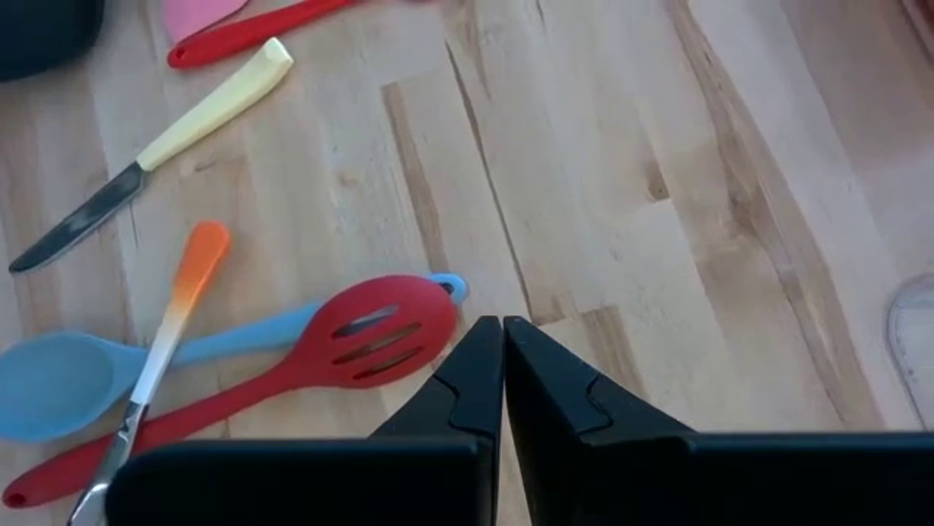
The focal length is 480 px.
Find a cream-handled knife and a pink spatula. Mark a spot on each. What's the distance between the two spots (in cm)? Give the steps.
Cream-handled knife: pixel (251, 82), depth ≈ 27.3 cm
Pink spatula: pixel (183, 21), depth ≈ 29.2 cm
Difference across the image ≈ 6.9 cm
Depth difference = 29.2 − 27.3 = 1.9 cm
Straight-line distance = √(difference across the image² + depth difference²) = √(6.9² + 1.9²) = 7.2 cm
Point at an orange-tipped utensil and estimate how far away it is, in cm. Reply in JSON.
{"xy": [209, 240], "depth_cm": 25.5}
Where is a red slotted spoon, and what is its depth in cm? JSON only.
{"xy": [381, 329], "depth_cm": 23.2}
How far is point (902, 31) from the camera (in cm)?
24.1
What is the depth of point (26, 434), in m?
0.26
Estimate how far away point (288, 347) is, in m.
0.26
